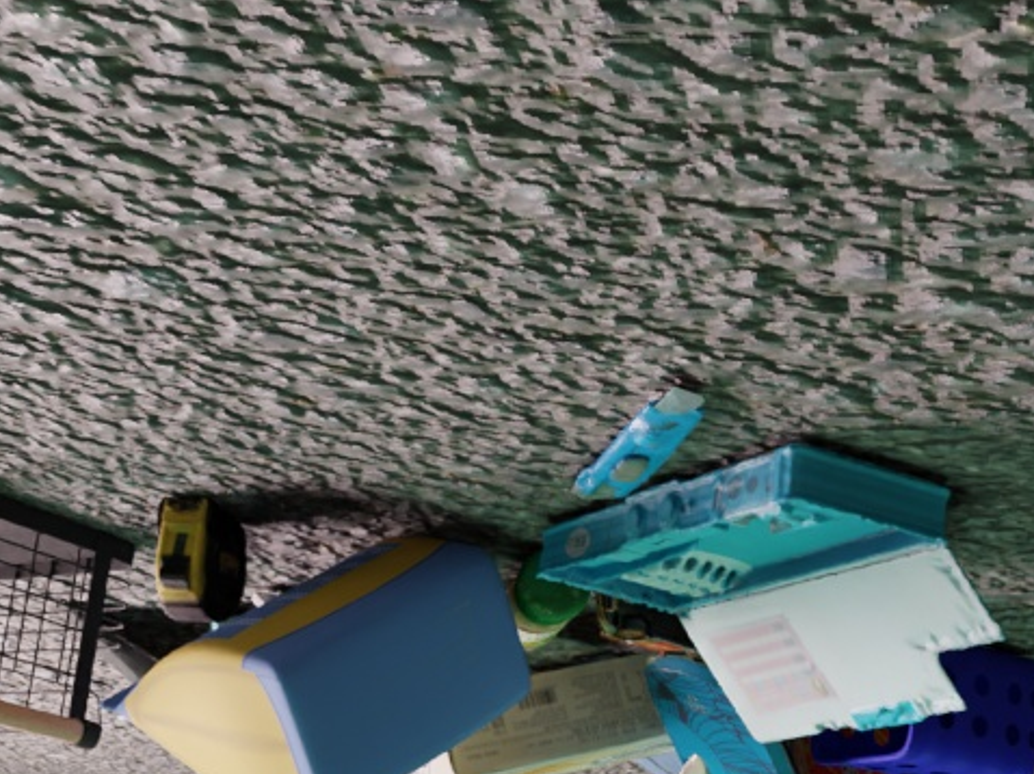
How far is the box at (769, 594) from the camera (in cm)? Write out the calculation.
Opposite edges: (545, 579), (968, 579)
Real size: about 20.8 cm
Apparent size = 968 - 545 = 423 px
Focal length: about 1980 px
Distance = focal length * real size / apparent size = 1980 * 20.8 / 423 = 97.4 cm
